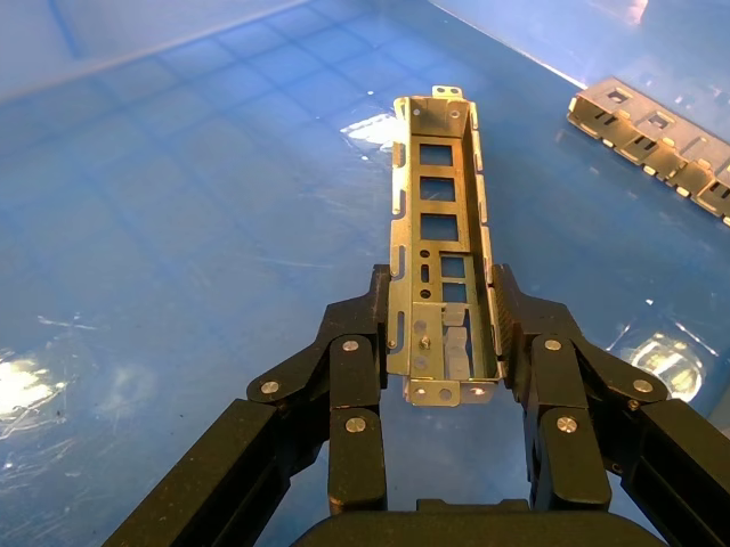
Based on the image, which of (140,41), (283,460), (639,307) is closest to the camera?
(283,460)

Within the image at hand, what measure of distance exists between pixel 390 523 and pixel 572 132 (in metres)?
0.224

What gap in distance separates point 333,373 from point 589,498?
57 millimetres

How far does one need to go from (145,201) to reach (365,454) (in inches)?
6.32

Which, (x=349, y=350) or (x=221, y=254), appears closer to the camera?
(x=349, y=350)

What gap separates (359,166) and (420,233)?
0.047 m

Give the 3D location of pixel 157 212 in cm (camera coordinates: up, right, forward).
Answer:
(2.4, -8.1, 20.4)

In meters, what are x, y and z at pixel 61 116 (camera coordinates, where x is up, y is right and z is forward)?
(0.070, -0.134, 0.234)

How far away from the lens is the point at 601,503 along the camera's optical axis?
74 millimetres

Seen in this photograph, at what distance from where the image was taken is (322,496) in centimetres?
14.9

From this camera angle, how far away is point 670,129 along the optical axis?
8.48 inches

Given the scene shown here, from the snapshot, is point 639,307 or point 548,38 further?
point 548,38

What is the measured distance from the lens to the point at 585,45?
0.246 m

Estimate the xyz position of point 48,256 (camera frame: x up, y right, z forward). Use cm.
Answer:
(0.6, -11.5, 19.2)

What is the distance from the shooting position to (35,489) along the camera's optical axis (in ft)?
0.486

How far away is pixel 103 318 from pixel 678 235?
0.748 feet

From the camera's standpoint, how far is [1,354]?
0.170m

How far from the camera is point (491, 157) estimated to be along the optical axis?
227 millimetres

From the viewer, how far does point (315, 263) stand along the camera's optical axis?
0.193m

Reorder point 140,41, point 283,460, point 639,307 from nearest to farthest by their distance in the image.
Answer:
point 283,460, point 639,307, point 140,41

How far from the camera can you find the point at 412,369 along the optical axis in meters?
0.149

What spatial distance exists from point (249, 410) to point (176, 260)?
107mm

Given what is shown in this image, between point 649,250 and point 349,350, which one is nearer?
point 349,350
